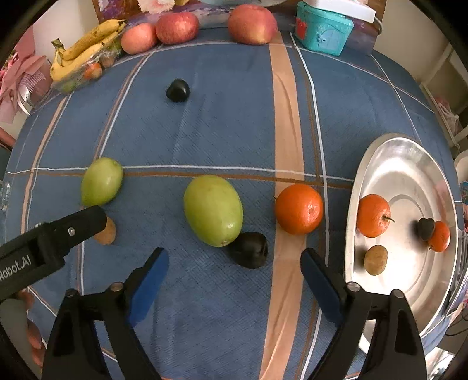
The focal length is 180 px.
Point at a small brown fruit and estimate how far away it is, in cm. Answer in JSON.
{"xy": [375, 260], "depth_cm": 10.8}
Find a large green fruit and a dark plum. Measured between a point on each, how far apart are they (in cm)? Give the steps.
Large green fruit: pixel (213, 210), depth ≈ 10.9 cm
Dark plum: pixel (249, 249), depth ≈ 11.5 cm
Difference in the image plane ≈ 3.4 cm
Depth difference = 11.5 - 10.9 = 0.6 cm
Total distance = √(difference in the image plane² + depth difference²) = √(3.4² + 0.6²) = 3.5 cm
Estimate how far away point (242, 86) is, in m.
0.168
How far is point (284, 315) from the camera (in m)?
0.120
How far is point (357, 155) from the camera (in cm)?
14.7
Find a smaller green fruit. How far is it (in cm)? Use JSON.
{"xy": [101, 181], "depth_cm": 12.4}
